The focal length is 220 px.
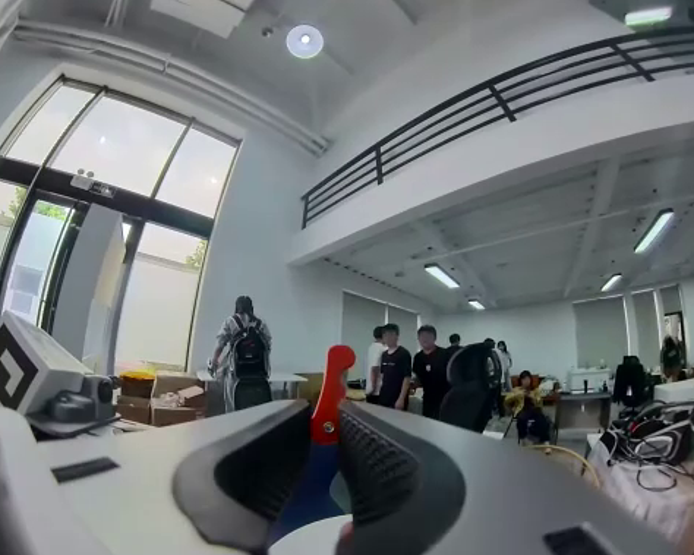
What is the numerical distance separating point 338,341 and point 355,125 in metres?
3.702

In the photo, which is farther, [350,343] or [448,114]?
[350,343]

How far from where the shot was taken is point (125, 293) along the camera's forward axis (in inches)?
74.99

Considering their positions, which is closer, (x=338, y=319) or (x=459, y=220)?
(x=459, y=220)

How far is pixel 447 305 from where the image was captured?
5.738m

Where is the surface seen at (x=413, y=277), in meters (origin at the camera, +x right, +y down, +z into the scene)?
(1.362, -0.009, 4.456)

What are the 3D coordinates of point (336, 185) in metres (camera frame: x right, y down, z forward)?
(-0.150, -1.364, 3.157)

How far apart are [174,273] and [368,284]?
3.475 m

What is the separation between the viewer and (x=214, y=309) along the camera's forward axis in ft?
8.138

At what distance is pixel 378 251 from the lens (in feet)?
11.197

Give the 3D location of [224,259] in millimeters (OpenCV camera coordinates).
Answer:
(-1618, -254, 2690)

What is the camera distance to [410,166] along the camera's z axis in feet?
7.540

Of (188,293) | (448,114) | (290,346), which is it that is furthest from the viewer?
(290,346)

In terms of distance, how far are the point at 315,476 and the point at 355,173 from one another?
3.186 metres

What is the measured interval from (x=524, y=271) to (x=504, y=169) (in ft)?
10.253

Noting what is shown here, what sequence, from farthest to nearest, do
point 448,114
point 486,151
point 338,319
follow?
point 338,319 > point 448,114 > point 486,151

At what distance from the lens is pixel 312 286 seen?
3.593 metres

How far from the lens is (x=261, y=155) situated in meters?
3.392

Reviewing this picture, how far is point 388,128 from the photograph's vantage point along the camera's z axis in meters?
2.743

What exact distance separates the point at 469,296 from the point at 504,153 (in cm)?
425.9

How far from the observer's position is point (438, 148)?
208.9cm

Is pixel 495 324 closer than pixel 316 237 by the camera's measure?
No

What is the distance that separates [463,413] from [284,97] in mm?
4617
